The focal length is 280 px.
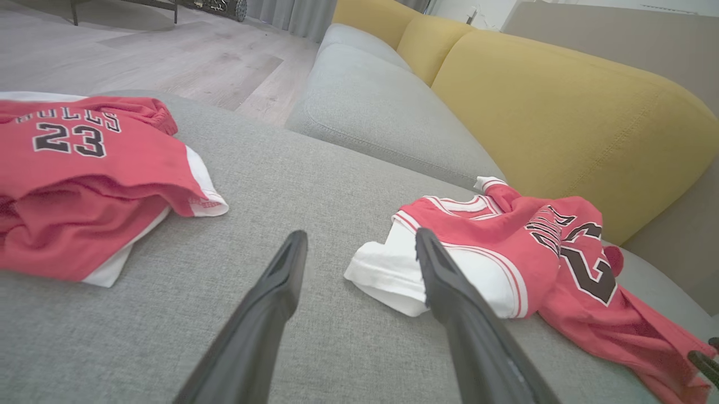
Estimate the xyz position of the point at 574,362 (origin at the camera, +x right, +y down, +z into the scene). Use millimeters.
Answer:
(181, 125, 222)

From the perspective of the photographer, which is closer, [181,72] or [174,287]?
[174,287]

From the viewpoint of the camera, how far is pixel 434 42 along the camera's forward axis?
5.196 feet

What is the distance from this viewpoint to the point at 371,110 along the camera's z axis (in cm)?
62.6

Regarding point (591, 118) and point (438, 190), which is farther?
point (591, 118)

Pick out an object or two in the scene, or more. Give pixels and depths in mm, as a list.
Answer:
- yellow backrest [561, 113]: 652 mm

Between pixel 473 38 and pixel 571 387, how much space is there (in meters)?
1.389

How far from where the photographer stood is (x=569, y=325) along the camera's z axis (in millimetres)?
230

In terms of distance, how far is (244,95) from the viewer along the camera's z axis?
1.321 meters

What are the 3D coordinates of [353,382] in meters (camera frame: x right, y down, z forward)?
(-0.004, 0.096, 0.155)

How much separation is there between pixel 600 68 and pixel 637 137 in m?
0.221

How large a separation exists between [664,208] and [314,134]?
83.9 centimetres

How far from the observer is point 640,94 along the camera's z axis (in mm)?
516

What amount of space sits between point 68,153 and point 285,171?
0.532 ft

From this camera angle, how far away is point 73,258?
5.25 inches

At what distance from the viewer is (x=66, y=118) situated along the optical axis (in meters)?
0.173

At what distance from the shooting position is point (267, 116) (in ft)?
4.019
